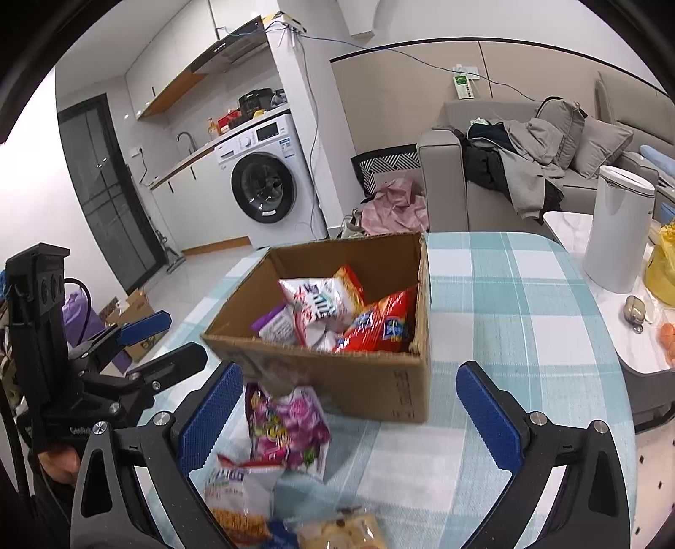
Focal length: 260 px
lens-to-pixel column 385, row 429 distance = 21.6 cm
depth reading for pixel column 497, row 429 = 6.7 cm
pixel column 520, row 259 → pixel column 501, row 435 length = 38.5 cm
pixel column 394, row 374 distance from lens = 16.0 cm
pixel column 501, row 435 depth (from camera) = 6.4 cm
